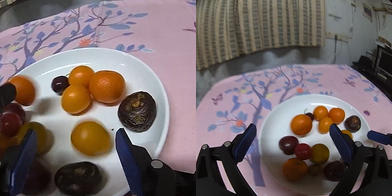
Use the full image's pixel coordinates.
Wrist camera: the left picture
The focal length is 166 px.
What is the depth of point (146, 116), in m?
0.156
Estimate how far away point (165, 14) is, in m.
0.352
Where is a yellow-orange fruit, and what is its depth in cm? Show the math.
Location: (90, 137)
Edges: (91, 120), (91, 156)
Span in pixels = 156 - 120 = 36 px
True span ≈ 3.6 cm
Distance from the camera = focal length * true span / span in pixels = 166 * 3.6 / 36 = 16.6 cm
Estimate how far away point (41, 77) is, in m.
0.288
